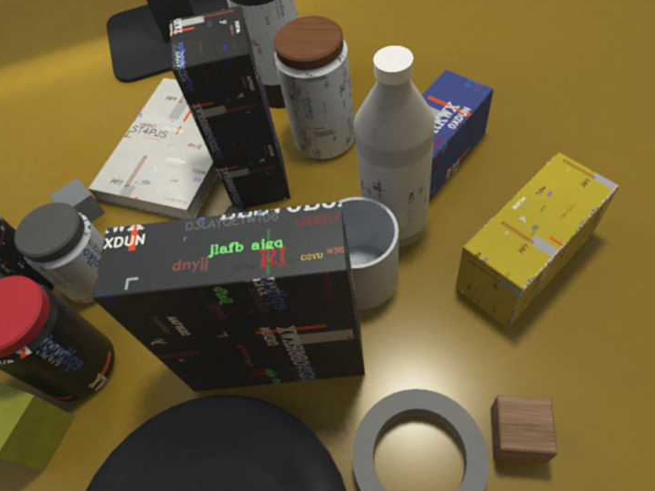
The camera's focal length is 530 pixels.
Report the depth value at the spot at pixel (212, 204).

24.9 in

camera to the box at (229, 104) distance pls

19.4 in

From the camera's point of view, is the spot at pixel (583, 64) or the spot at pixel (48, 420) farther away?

the spot at pixel (583, 64)

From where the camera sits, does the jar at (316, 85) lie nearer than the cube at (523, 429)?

no

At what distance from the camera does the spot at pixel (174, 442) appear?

18.8 in

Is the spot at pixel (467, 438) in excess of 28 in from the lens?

no

